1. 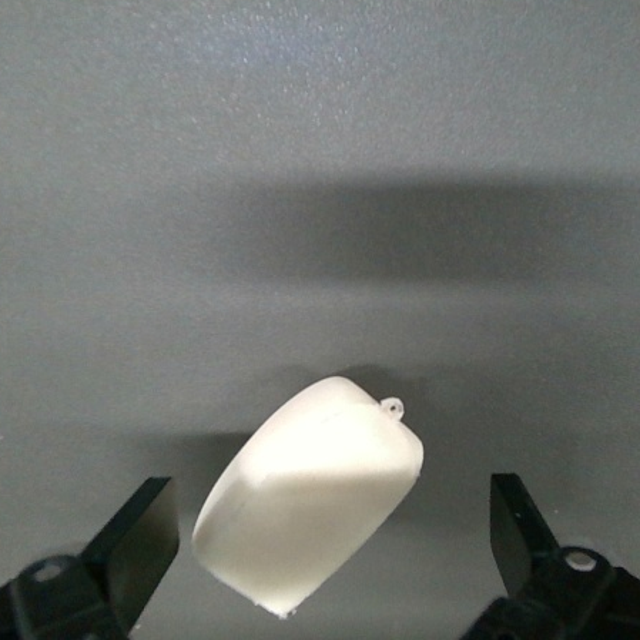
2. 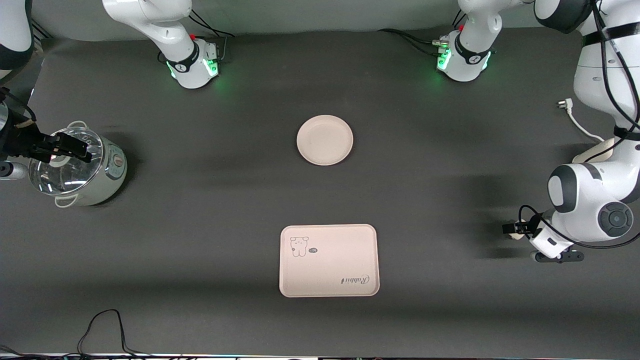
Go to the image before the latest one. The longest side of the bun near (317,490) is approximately 67 millimeters.
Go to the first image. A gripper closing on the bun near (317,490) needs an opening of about 41 millimeters.
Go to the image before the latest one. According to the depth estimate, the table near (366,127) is 151 millimeters from the camera.
